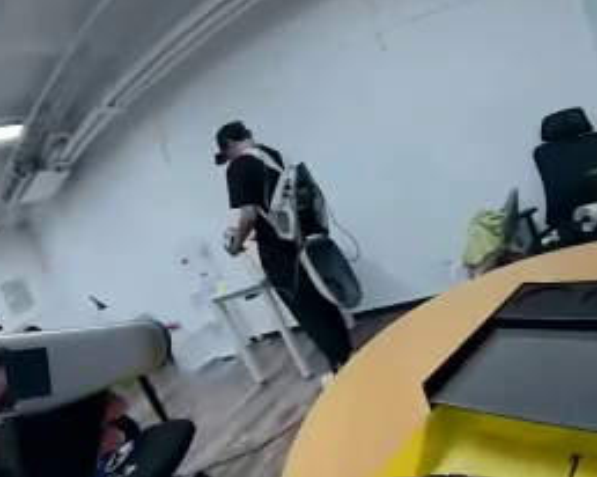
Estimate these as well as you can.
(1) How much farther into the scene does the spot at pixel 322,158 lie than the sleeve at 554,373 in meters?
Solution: 2.71
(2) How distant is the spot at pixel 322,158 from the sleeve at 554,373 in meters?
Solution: 2.82
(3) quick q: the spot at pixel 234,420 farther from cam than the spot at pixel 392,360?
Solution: Yes.
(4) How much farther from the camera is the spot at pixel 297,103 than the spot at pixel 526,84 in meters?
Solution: 1.04
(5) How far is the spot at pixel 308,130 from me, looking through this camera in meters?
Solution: 2.95
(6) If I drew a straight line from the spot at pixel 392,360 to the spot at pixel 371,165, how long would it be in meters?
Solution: 2.34
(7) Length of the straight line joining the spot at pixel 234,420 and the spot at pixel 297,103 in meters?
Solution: 2.42
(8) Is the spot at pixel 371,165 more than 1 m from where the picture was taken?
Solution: Yes.
